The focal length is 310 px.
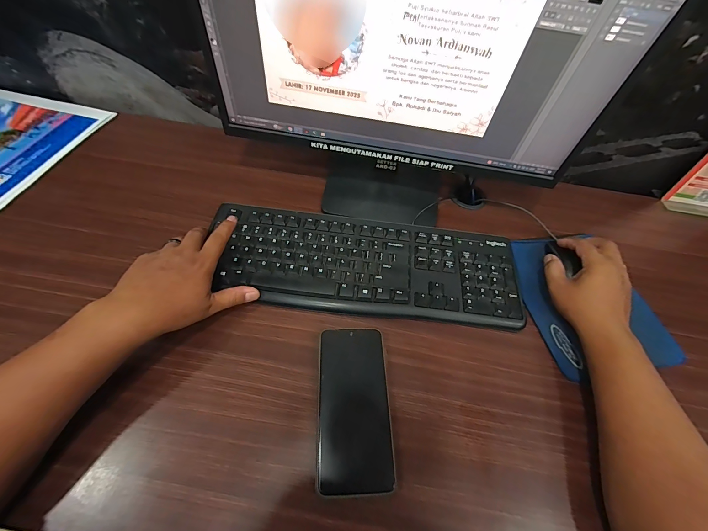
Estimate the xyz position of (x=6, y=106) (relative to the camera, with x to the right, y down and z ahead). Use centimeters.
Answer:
(-65.4, -30.0, 57.7)

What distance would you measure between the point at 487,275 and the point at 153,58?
0.659 m

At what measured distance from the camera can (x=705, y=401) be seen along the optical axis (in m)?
0.364

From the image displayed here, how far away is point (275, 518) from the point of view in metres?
0.281

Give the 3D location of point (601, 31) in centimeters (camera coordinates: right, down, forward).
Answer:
(25.0, -23.7, 31.1)

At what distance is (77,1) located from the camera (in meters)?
0.475

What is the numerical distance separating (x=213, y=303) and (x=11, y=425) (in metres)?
0.178

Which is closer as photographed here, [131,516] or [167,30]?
[131,516]

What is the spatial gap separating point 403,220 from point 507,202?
0.200 meters

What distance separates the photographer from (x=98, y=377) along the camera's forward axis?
11.17 inches

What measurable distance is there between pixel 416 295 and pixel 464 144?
0.734 ft

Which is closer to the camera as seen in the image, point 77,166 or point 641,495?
point 641,495

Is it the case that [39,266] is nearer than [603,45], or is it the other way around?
[603,45]

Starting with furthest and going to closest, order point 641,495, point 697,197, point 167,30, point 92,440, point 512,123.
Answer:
point 697,197 → point 167,30 → point 512,123 → point 92,440 → point 641,495

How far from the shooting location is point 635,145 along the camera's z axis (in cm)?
53.3

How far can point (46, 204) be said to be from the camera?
18.14 inches

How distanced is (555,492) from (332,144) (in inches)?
19.44

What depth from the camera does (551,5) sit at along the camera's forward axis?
0.301m

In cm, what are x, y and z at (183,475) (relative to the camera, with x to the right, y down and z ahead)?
(-16.3, 20.0, 29.4)

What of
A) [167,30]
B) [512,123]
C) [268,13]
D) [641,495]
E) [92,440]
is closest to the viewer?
[641,495]

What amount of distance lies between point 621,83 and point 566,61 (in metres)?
0.069

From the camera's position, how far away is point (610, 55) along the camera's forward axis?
0.324 metres

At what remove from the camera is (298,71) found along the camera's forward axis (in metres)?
0.384
